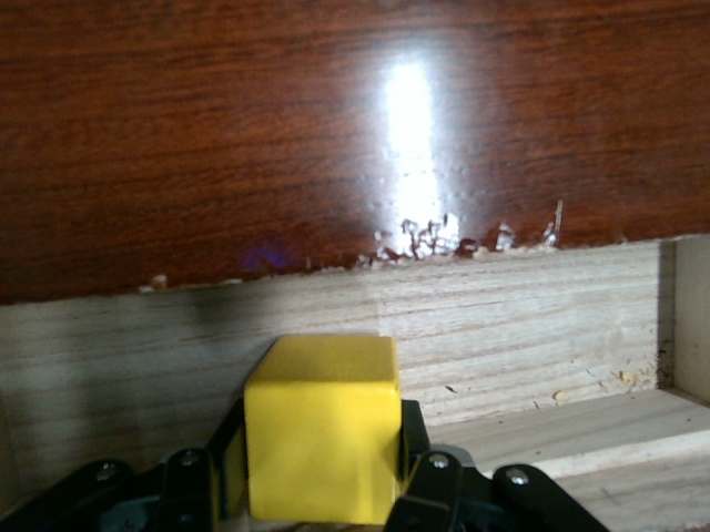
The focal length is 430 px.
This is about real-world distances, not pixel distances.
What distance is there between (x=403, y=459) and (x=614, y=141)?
10.4 centimetres

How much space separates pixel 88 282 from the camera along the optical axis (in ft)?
0.286

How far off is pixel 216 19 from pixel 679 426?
0.743 feet

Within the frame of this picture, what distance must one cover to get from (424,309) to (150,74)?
5.55 inches

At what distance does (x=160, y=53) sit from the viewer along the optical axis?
8.6cm

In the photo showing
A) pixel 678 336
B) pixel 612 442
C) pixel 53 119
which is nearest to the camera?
pixel 53 119

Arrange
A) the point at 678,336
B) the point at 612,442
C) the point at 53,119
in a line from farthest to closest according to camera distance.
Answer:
the point at 678,336 > the point at 612,442 > the point at 53,119

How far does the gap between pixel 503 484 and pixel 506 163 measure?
0.077 m

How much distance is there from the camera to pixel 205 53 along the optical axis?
8.8 centimetres

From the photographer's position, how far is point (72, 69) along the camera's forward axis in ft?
0.277

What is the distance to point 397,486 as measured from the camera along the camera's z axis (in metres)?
0.134

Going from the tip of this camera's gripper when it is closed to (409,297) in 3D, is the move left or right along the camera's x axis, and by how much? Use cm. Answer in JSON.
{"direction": "right", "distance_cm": 3.4}

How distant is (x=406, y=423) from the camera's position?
0.446 feet

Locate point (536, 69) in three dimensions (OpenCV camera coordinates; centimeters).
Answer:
(4.1, -4.6, 9.8)

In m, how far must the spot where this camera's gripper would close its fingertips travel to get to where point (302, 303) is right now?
0.051

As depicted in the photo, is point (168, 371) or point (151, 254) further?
point (168, 371)

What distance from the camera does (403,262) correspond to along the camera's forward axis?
9.7cm

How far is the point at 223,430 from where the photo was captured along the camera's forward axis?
13.2 centimetres

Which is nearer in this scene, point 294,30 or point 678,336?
point 294,30

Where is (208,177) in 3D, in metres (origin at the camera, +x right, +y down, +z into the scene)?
(-0.031, -0.019, 0.089)

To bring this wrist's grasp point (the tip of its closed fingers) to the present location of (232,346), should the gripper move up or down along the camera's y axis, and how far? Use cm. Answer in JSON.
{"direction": "up", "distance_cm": 2.6}

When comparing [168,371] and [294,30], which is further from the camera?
[168,371]

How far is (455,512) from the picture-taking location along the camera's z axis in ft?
0.327

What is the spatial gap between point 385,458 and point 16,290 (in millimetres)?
106

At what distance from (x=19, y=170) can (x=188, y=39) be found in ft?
0.139

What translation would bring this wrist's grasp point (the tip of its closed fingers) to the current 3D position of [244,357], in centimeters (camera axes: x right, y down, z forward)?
(-3.7, -2.2, 1.9)

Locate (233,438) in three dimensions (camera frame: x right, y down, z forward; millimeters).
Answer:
(-37, 52, 129)
